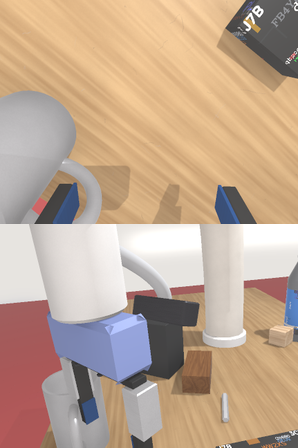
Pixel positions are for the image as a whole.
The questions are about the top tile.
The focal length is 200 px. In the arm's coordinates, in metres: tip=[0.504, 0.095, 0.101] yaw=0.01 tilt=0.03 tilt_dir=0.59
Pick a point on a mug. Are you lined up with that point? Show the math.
Mug: pixel (38, 156)
Going straight down, the gripper lands at: (146, 141)
Error right in the picture ≈ -0.058 m
Error up in the picture ≈ 0.019 m (measured in the arm's xy plane; from this camera angle, the point appears below the landing spot)
Picture right, in the arm's axes = (cos(yaw), sin(yaw)) = (cos(0.01), sin(0.01)) = (1.000, 0.010)
Picture up, in the arm's axes = (-sin(yaw), cos(yaw)) = (-0.010, 1.000)
Move = error right × picture right + error up × picture up = -0.058 × (1.000, 0.010) + 0.019 × (-0.010, 1.000) = (-0.058, 0.018) m
Goal = tip + move = (0.504, 0.095) + (-0.058, 0.018) = (0.446, 0.113) m
Length of the move = √((-0.058)² + 0.018²) = 0.061 m
Lined up (within 0.02 m)? 0.061 ≥ 0.02, so no
